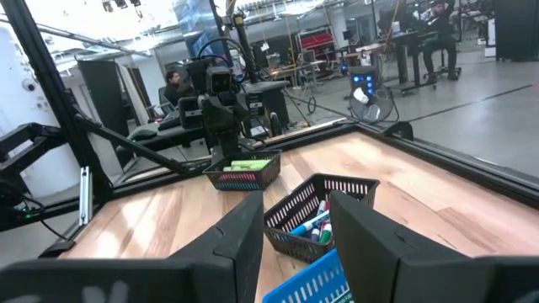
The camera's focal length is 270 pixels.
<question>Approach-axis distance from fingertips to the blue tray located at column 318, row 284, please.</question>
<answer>Approx. 10.1cm</answer>
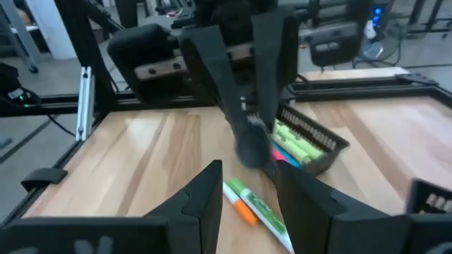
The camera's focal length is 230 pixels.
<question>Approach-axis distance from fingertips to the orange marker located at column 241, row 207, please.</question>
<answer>Approx. 13.3cm</answer>
